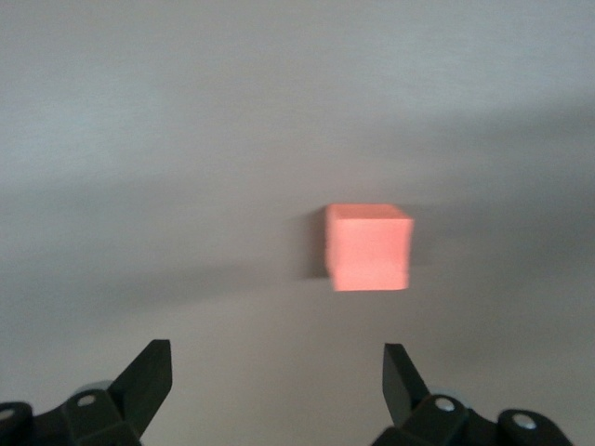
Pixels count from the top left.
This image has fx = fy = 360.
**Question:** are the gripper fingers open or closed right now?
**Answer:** The gripper fingers are open.

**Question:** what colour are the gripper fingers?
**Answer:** black

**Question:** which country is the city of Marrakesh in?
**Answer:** Marrakesh is in Morocco.

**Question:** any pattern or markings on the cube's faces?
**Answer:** none, plain faces

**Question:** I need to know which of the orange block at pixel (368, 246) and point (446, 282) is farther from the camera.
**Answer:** Point (446, 282) is the farther one.

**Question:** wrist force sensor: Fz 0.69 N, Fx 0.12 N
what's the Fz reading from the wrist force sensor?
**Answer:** Fz is reading 0.69 N.

